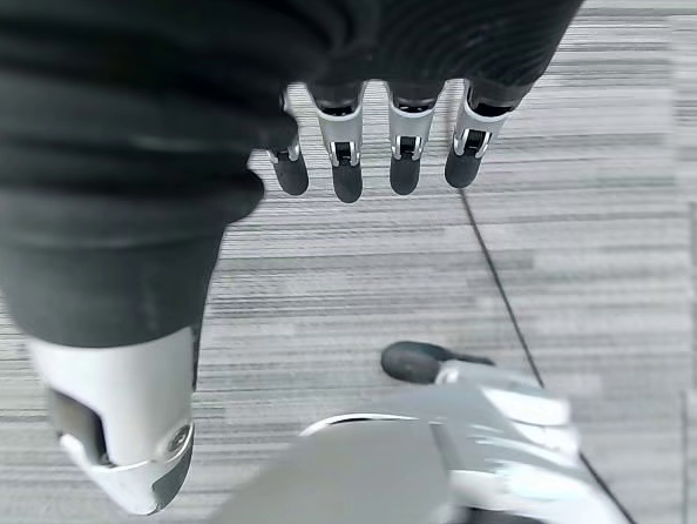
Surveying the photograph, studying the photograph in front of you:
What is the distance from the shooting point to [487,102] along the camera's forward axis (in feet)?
0.392

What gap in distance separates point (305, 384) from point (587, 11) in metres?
0.736

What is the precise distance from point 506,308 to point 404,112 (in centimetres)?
52.7

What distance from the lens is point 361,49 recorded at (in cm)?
7.4

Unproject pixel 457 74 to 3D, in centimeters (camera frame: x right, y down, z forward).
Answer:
(2.4, -4.2, 8.7)

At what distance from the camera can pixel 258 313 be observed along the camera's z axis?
0.586 metres

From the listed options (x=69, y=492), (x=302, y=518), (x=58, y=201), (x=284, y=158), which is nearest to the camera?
(x=58, y=201)

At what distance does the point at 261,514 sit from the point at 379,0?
20.5 centimetres

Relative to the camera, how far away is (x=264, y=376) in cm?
58.6

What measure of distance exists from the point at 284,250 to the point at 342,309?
0.132 m

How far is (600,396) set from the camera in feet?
1.965

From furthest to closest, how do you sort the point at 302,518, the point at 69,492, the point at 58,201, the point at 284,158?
the point at 69,492, the point at 302,518, the point at 284,158, the point at 58,201

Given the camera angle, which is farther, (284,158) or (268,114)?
(284,158)

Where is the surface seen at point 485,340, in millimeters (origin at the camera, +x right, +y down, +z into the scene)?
(216, 125, 594)

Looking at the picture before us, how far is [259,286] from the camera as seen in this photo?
0.586 m

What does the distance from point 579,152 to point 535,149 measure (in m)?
0.068

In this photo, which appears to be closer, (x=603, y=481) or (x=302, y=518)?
(x=302, y=518)

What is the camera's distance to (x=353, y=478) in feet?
0.612

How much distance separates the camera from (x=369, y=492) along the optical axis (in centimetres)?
17.8

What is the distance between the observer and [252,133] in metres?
0.064

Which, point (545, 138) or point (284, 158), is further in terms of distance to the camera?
point (545, 138)

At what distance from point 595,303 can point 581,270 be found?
0.186 feet

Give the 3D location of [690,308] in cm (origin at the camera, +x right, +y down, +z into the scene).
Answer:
(54.3, 7.4, 60.5)
